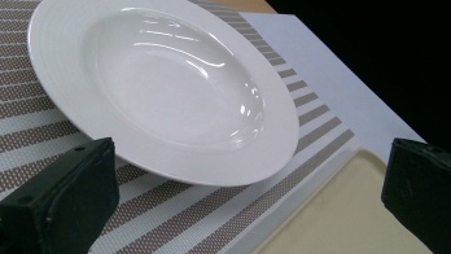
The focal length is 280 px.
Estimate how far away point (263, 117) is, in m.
0.25
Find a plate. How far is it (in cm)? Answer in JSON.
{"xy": [154, 75], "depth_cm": 24.1}
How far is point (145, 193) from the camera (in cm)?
17.9
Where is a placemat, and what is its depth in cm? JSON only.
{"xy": [184, 230], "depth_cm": 17.7}
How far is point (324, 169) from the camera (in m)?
0.29
